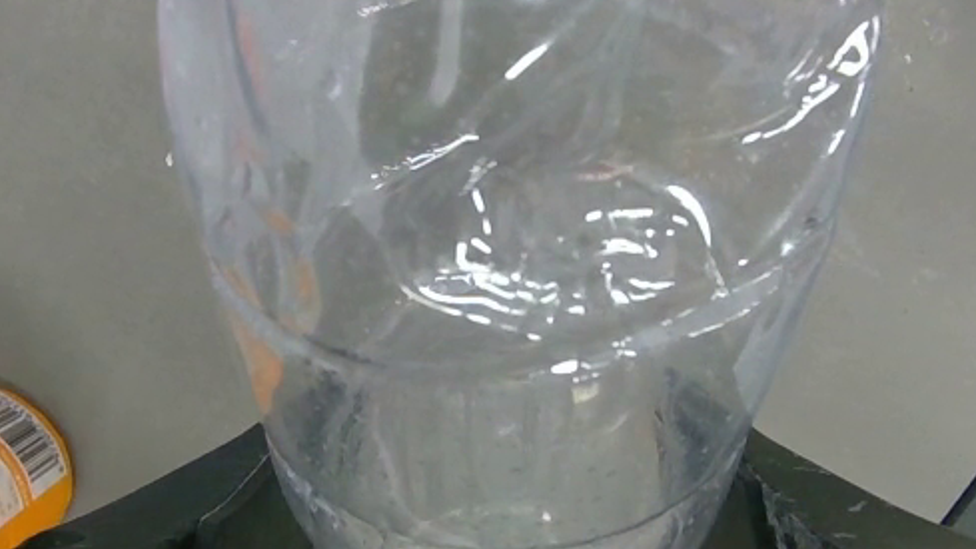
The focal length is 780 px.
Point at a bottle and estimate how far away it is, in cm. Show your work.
Position in the image: (515, 78)
Endpoints: (220, 293), (805, 293)
Size in pixels = 805 − 220 = 585 px
True size ≈ 18.9 cm
Depth = focal length × true size / size in pixels = 780 × 18.9 / 585 = 25.2 cm
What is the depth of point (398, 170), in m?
0.228
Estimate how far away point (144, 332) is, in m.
0.249
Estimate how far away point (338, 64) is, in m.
0.231
